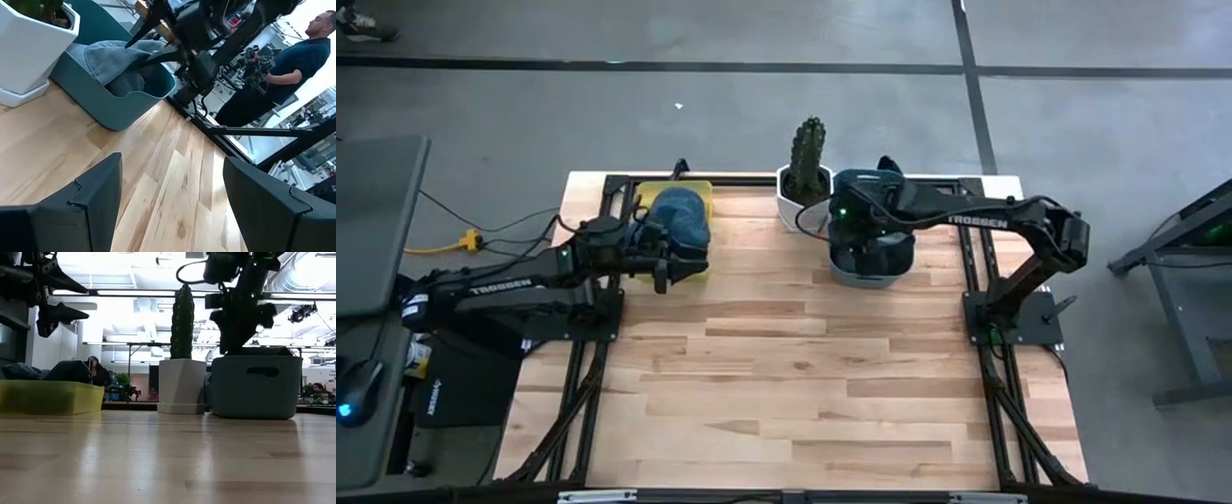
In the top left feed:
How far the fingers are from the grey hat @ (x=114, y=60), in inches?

13.9

